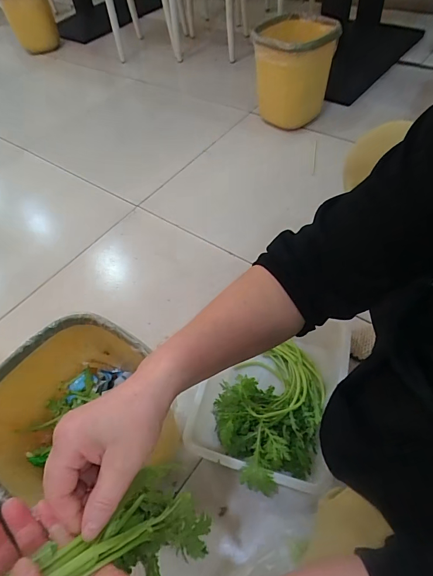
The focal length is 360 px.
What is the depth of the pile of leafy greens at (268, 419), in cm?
65.3
